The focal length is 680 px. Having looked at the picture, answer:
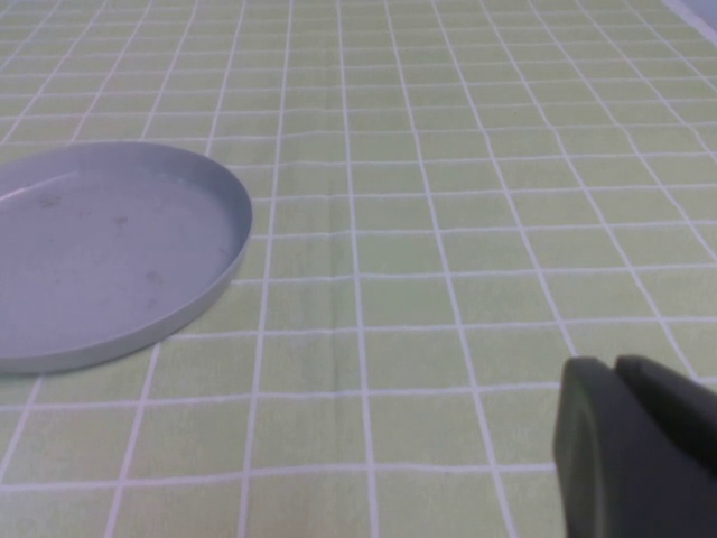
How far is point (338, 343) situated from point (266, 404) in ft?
0.165

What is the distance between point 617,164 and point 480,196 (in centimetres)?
10.9

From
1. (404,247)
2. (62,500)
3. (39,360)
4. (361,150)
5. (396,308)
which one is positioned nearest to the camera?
(62,500)

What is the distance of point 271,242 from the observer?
402 mm

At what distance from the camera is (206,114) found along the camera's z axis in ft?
1.751

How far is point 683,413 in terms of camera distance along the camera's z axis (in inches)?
3.72

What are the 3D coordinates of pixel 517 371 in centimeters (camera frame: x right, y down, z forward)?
(7.6, 4.2, 32.5)

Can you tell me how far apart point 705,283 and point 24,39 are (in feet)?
2.057

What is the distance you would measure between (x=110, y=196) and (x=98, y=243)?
4.9 cm

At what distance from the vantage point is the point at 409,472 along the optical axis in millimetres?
281

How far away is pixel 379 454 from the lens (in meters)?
0.287

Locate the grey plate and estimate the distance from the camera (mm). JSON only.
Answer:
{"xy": [112, 269], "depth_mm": 379}

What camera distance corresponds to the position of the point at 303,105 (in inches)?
21.45

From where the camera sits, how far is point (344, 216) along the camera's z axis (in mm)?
423

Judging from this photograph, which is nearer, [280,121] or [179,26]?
[280,121]

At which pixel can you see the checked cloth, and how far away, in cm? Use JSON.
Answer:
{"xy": [449, 168], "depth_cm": 46.9}

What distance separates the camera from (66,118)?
52.9 cm

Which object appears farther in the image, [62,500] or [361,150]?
[361,150]

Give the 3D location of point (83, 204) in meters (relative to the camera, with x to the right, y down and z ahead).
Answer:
(-0.171, -0.049, 0.428)
